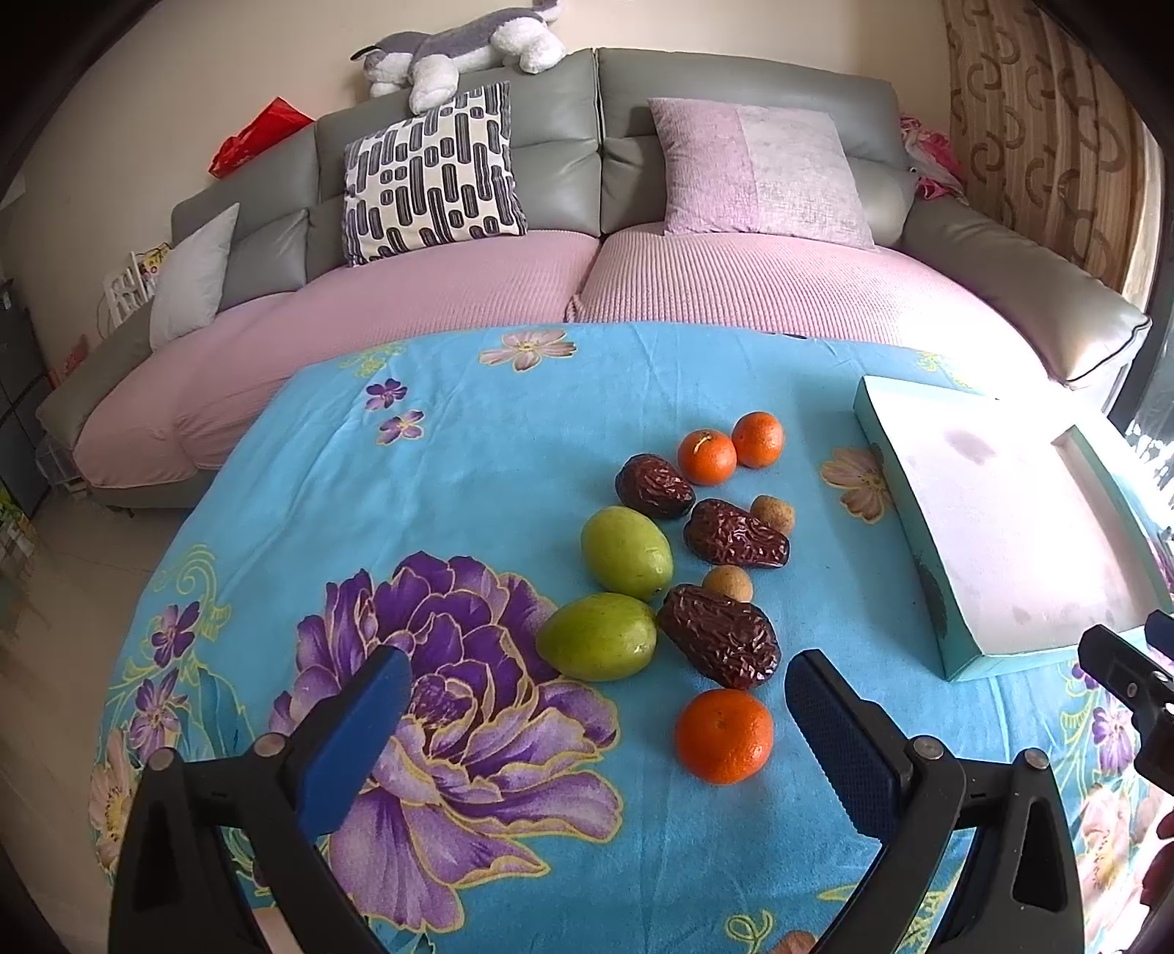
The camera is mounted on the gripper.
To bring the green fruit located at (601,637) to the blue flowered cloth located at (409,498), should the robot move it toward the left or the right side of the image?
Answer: left
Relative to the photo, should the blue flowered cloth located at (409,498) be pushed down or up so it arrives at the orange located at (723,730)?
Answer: down
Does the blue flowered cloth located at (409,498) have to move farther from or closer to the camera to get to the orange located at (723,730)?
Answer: closer
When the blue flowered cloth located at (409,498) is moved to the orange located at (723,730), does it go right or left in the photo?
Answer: right
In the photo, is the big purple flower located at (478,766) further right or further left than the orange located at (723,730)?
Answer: left
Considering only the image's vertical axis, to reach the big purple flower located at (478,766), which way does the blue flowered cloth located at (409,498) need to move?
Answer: down
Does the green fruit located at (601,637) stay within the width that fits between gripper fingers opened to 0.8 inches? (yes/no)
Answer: No.
